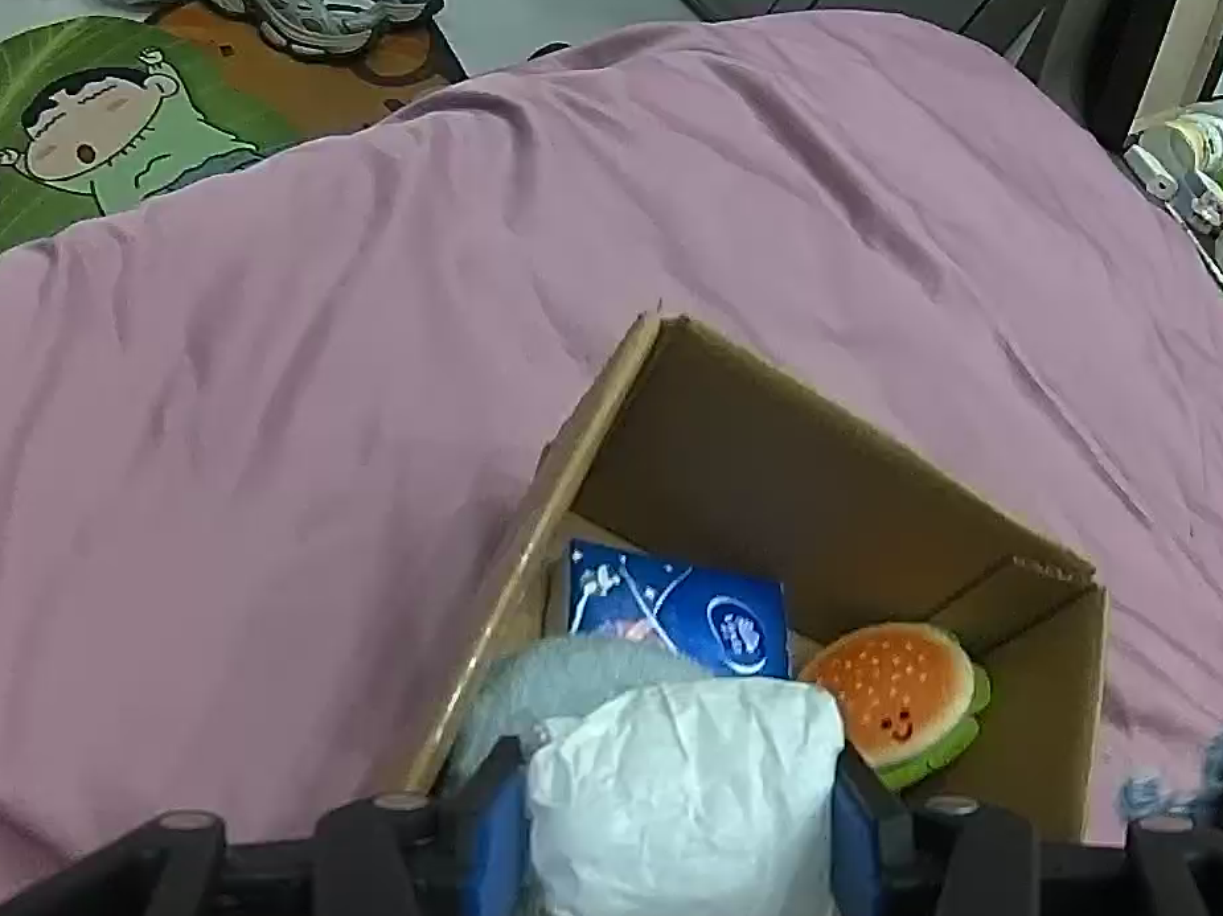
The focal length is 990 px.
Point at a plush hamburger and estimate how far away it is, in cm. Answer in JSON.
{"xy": [902, 703], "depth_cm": 28.1}
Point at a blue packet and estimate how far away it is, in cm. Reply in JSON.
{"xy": [677, 617], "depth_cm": 28.3}
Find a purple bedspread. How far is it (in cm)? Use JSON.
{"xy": [161, 465], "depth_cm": 26.2}
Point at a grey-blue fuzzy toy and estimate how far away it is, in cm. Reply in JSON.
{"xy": [558, 684], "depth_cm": 20.7}
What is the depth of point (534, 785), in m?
0.129
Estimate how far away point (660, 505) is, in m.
0.302
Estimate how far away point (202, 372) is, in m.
0.283
